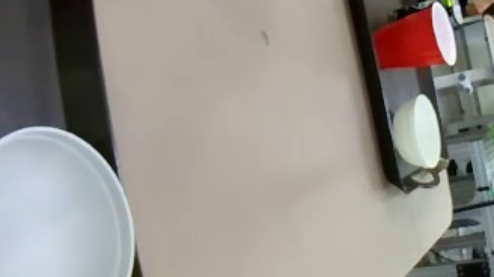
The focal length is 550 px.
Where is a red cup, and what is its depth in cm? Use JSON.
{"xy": [420, 39], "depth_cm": 80.8}
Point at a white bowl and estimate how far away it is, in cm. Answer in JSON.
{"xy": [42, 235], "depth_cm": 29.5}
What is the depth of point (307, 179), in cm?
62.2
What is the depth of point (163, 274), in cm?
40.1
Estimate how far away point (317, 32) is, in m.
0.712
